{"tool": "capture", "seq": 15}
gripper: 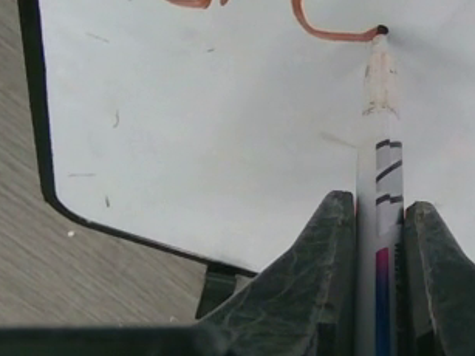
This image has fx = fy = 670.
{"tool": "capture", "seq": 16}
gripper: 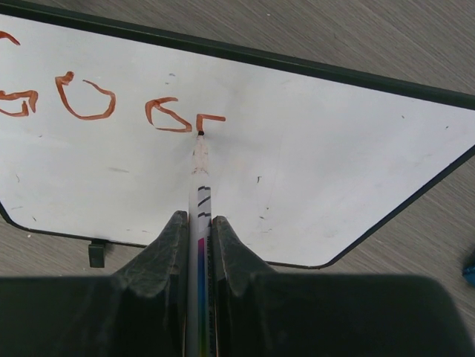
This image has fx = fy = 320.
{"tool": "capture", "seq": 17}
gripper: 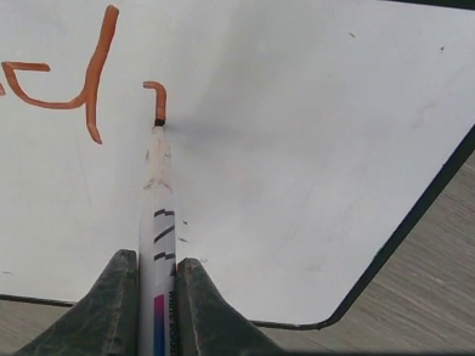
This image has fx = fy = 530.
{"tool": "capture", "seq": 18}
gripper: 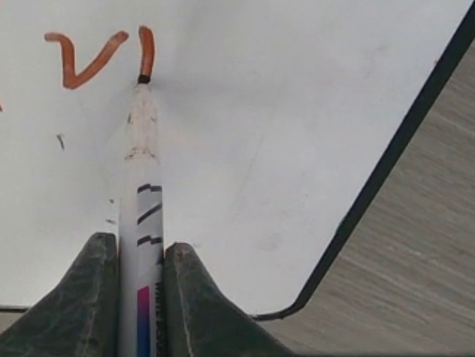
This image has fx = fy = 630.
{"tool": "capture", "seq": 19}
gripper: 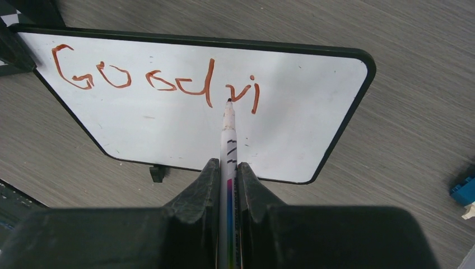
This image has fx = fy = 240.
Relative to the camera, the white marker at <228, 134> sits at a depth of 14.5 centimetres.
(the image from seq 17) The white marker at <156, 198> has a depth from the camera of 14.7 centimetres.
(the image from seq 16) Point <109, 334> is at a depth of 3.5 centimetres.
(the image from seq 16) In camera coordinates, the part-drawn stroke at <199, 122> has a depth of 17.0 centimetres.
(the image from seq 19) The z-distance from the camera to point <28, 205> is 40.4 centimetres.
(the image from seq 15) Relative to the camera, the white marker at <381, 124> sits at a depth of 14.3 centimetres.
